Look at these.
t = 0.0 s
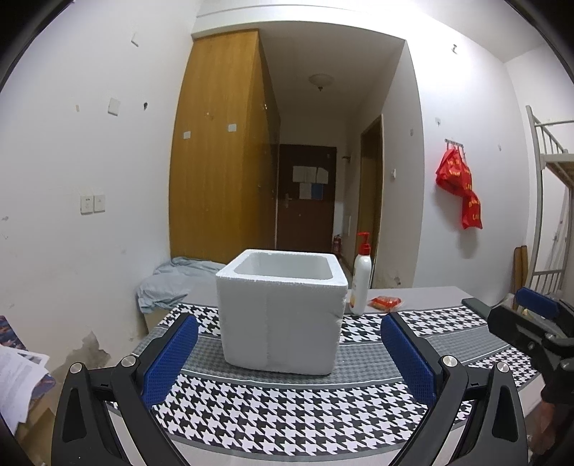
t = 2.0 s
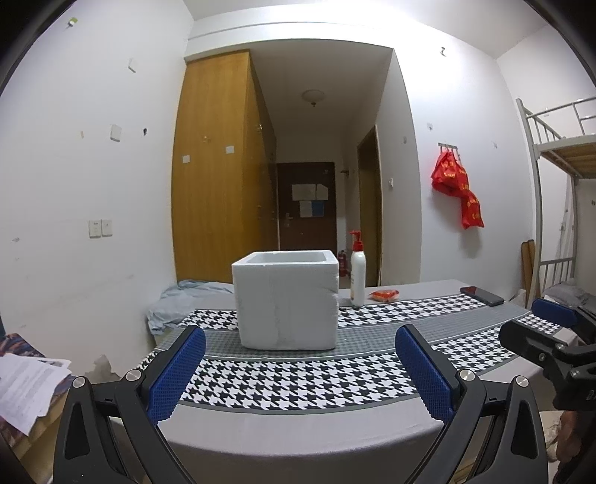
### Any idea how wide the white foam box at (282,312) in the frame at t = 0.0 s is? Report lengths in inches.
7.0 inches.

